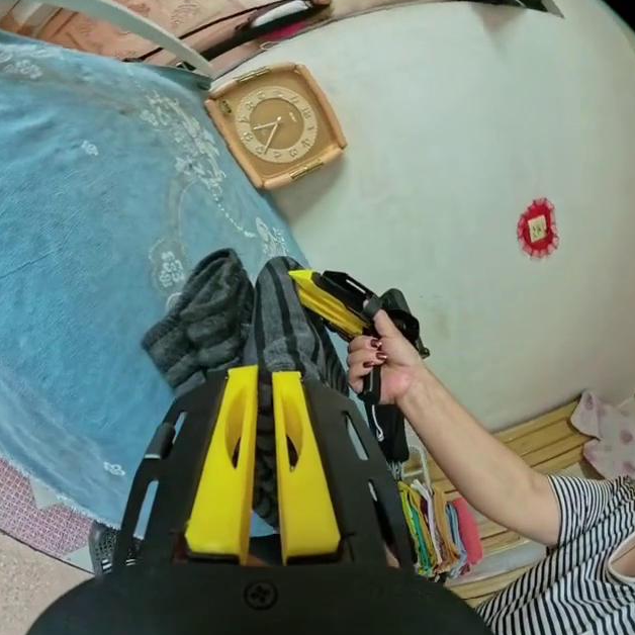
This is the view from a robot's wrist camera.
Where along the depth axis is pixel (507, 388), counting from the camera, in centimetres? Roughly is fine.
Somewhere near 178cm.

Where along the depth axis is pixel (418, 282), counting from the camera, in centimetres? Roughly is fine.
Somewhere near 133cm.

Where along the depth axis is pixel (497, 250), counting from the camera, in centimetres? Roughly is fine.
Somewhere near 123cm.

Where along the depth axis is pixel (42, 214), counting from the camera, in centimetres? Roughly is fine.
Somewhere near 16cm.

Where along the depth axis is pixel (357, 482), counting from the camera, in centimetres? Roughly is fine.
Somewhere near 7cm.

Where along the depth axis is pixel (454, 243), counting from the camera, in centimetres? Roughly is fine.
Somewhere near 122cm.

